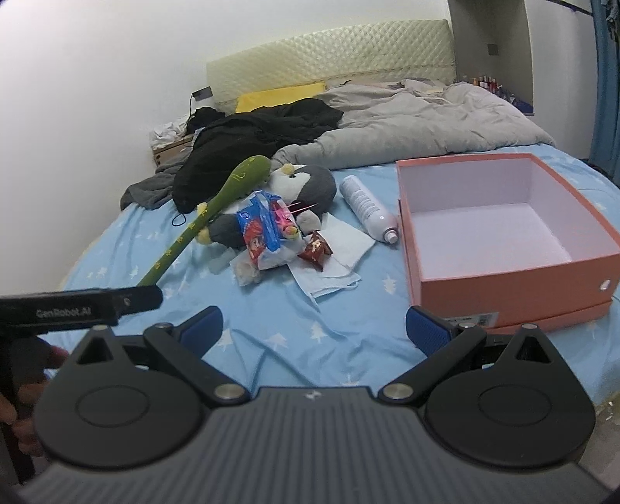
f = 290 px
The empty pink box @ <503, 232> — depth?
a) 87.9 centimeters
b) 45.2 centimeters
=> b)
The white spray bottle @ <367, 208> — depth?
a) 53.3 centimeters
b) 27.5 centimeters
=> a)
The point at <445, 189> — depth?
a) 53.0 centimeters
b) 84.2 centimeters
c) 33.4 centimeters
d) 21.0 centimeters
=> a)
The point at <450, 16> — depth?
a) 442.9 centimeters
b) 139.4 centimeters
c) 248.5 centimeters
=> b)
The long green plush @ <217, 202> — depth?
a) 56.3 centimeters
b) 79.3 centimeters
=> a)
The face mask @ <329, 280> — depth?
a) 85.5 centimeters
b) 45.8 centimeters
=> b)
